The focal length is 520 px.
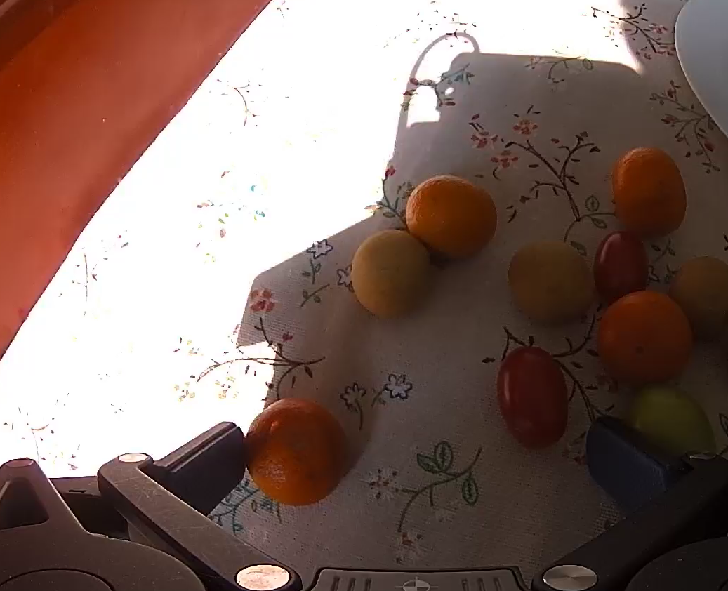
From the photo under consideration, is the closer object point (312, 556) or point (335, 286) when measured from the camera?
point (312, 556)

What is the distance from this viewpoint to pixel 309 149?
0.236 m

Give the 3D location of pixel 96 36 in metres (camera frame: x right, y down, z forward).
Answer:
(-0.140, -0.130, 0.219)

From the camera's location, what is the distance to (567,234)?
0.603 ft

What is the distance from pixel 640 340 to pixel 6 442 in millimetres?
261

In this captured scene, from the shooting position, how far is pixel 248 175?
23.6cm

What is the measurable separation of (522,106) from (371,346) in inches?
5.11

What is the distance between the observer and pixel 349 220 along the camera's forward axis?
0.686ft

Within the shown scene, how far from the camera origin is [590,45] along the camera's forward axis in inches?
8.99

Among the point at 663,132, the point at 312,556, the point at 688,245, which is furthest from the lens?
the point at 663,132

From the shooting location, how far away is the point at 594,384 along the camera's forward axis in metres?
0.154

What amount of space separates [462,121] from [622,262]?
102mm

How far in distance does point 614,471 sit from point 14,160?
0.271m

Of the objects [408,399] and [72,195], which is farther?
[72,195]

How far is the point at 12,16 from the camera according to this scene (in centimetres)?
17.3

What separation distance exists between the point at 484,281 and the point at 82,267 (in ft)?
0.628

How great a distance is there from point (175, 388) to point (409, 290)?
9.7 centimetres

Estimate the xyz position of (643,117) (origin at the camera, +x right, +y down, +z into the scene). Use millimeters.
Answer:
(124, -81, 202)

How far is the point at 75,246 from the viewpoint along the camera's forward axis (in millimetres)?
245

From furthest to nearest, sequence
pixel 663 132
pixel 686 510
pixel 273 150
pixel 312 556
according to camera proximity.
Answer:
pixel 273 150 > pixel 663 132 > pixel 312 556 > pixel 686 510

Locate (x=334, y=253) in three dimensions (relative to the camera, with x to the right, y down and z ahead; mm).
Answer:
(-12, -16, 203)

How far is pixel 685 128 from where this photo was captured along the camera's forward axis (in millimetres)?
194
